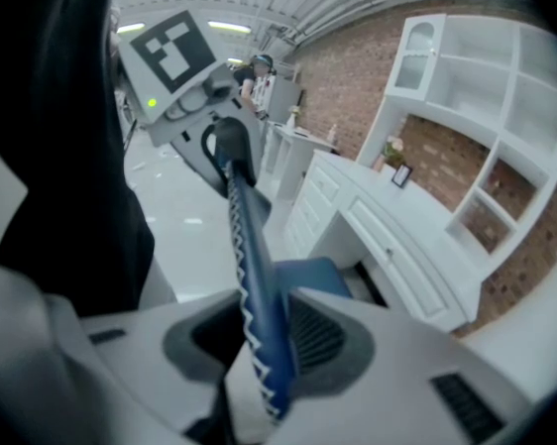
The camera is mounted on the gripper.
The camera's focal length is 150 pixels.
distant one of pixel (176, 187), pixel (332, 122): Pixel (332, 122)
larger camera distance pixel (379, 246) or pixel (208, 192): Pixel (208, 192)
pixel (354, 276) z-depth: 1.19 metres
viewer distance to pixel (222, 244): 1.06 metres
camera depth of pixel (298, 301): 0.09 metres
